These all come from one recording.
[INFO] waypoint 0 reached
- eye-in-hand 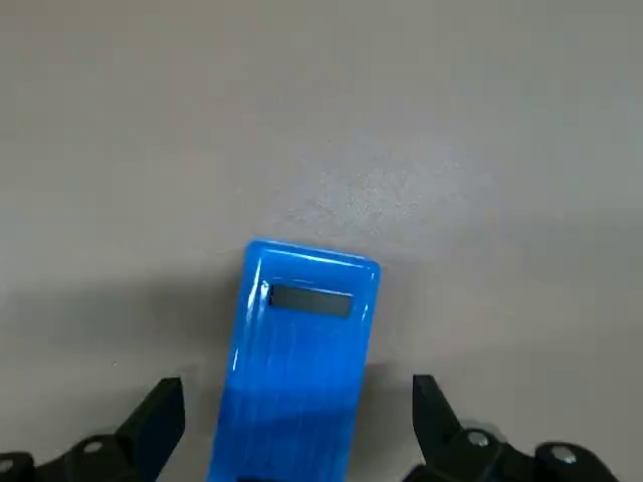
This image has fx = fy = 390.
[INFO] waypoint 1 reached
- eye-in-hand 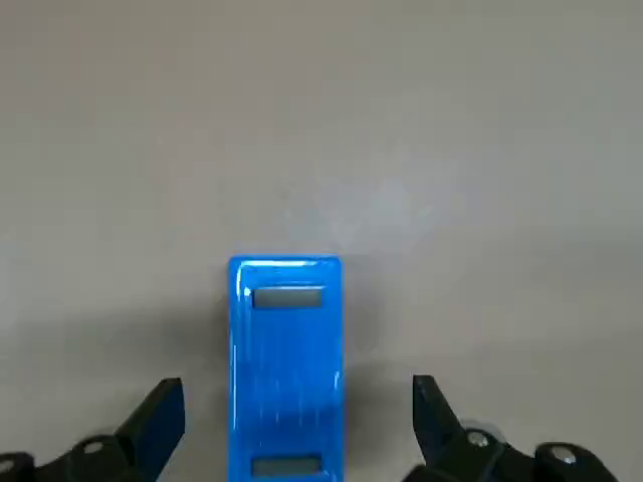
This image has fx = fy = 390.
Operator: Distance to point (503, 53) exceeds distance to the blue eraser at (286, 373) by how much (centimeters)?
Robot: about 5.7 centimetres
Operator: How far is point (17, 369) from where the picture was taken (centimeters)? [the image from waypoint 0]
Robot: about 17.0 centimetres
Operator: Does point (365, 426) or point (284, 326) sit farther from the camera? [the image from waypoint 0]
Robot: point (365, 426)
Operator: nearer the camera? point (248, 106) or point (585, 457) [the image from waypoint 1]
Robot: point (585, 457)
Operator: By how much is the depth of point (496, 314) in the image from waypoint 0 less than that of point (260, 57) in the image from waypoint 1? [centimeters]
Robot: 3.5 centimetres
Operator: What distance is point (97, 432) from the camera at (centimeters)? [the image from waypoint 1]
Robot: about 19.8 centimetres
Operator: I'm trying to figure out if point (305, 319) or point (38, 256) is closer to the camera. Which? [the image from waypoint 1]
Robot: point (305, 319)
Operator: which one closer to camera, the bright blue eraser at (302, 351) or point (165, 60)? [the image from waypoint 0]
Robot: the bright blue eraser at (302, 351)
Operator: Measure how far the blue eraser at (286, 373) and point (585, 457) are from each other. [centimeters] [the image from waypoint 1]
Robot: about 11.0 centimetres
